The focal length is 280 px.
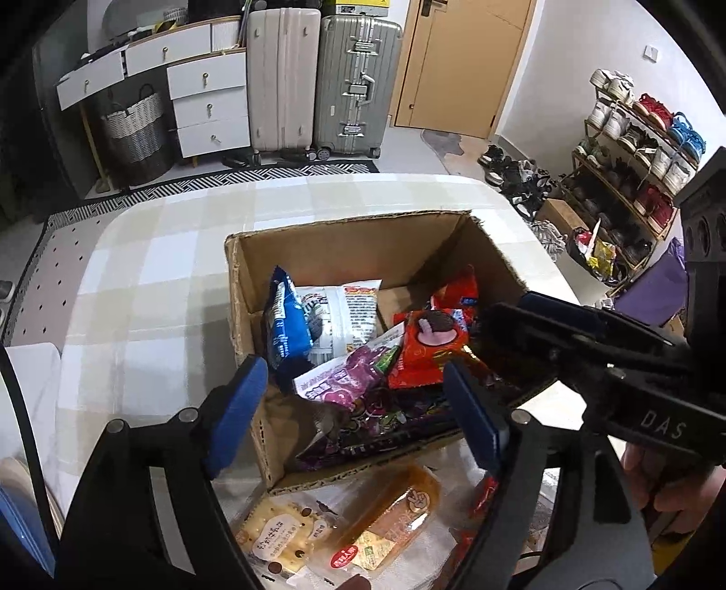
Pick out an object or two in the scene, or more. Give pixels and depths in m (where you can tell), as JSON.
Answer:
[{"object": "orange cake pack", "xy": [389, 518], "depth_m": 0.156}, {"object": "red cookie pack", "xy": [431, 348], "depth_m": 0.202}, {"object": "open cardboard box", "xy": [253, 326]}, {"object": "cracker pack", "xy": [282, 535]}]

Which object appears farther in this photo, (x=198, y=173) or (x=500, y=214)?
(x=198, y=173)

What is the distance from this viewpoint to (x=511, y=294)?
206mm

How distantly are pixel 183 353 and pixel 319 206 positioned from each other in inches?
10.93

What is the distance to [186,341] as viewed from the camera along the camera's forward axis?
25.3cm

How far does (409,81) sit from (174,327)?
224.0 centimetres

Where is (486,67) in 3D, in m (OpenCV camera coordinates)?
(1.085, -1.839, 1.629)

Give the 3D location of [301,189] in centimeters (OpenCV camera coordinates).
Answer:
(-9.2, -15.6, 42.8)

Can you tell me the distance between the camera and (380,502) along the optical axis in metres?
0.173

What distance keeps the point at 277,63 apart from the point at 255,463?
151.4cm

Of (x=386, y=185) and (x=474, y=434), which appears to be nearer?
(x=474, y=434)

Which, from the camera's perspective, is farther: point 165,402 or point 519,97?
point 519,97

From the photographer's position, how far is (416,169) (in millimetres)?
1587

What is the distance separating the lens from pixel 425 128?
2.086m

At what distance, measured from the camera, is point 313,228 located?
205mm

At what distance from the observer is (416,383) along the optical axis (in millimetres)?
189

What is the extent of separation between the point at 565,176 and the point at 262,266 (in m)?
2.185

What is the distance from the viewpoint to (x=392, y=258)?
0.867 feet
